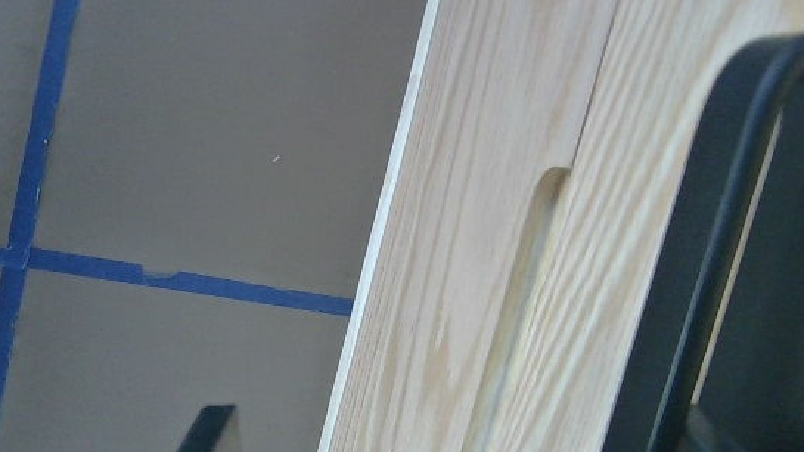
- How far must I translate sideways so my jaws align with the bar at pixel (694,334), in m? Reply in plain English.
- The left-right offset of the bar at pixel (694,334) with respect to the end effector is 0.043 m right.
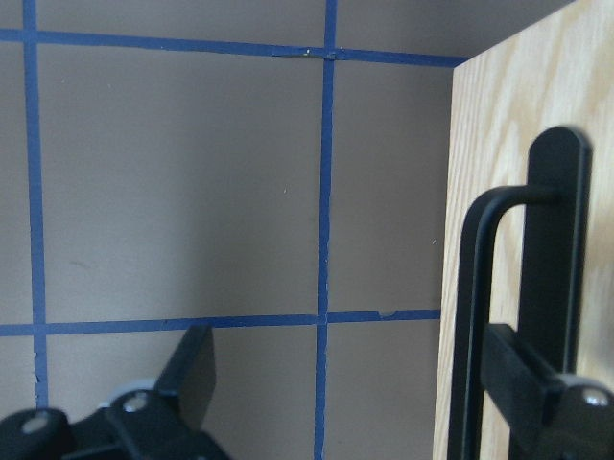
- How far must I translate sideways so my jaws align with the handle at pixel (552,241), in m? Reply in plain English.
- The left-right offset of the handle at pixel (552,241) with respect to the end effector is 0.096 m right.
